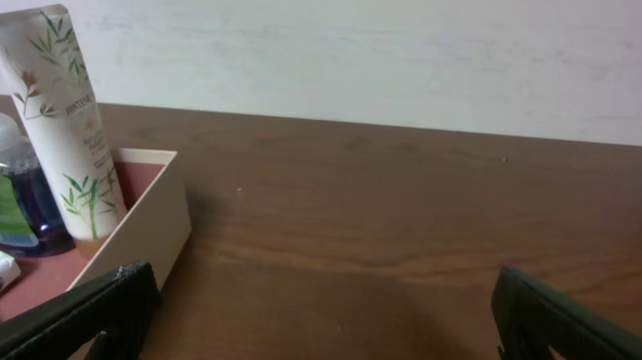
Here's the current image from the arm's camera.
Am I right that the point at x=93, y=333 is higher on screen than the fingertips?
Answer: No.
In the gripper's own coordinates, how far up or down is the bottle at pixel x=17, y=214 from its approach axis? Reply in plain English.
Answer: The gripper's vertical error to the bottle at pixel x=17, y=214, expressed in its own frame, is 88 millimetres down.
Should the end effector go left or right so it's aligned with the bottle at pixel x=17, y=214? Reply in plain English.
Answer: Aligning the TCP with the bottle at pixel x=17, y=214 requires a shift to the left.
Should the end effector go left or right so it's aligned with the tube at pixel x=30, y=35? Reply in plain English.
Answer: Aligning the TCP with the tube requires a shift to the left.
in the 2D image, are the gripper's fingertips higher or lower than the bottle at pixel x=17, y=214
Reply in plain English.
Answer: In the 2D image, the gripper's fingertips appear lower than the bottle at pixel x=17, y=214.
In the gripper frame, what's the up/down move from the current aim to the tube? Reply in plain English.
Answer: Aligning the fingers with the tube, as seen in the wrist camera, takes a vertical move of 53 millimetres up.
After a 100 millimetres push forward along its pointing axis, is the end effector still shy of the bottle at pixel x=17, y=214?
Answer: yes
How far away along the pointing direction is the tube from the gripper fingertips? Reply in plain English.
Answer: The fingertips would draw level with the tube after a forward move of 178 millimetres.
